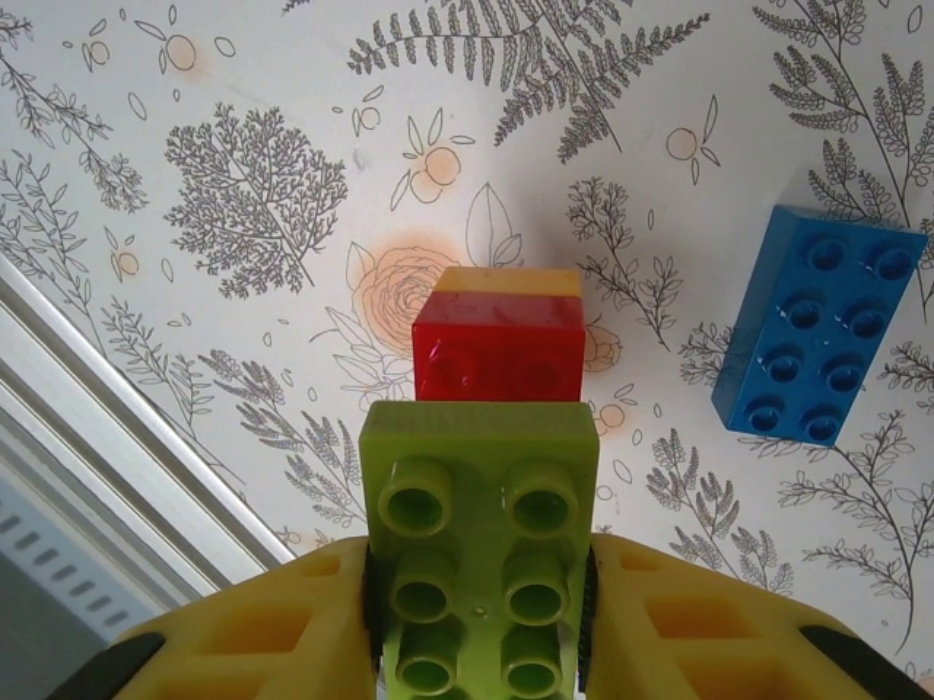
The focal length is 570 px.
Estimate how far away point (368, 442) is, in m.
0.07
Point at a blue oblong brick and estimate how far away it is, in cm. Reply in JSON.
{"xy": [815, 321], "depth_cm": 14.8}
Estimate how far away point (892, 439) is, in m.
0.18
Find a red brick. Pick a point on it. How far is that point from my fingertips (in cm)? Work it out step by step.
Where the fingertips would meet: at (478, 566), depth ≈ 9.3 cm
Red brick: at (496, 344), depth ≈ 10.4 cm
Forward = object depth - fingertip depth = 10.4 - 9.3 = 1.1 cm
Right of the fingertips ≈ 0.3 cm
Down from the fingertips ≈ -3.6 cm
Straight-line distance = √(forward² + right² + down²) = √(1.1² + 0.3² + (-3.6)²) = 3.8 cm
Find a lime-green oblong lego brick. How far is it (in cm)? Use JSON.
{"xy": [482, 481], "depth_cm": 7.6}
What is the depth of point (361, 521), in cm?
22.7
